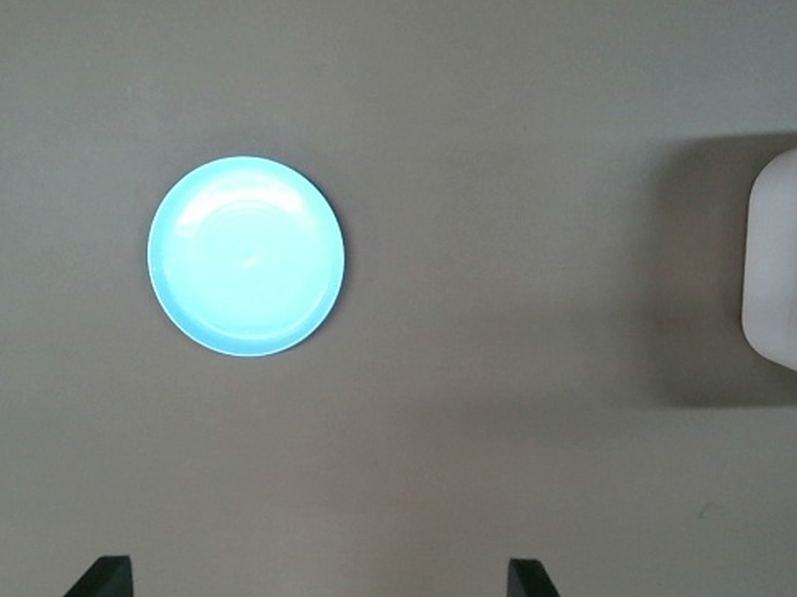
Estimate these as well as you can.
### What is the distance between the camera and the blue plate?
Approximately 0.603 m.

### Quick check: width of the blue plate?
Best guess: 0.184 m.

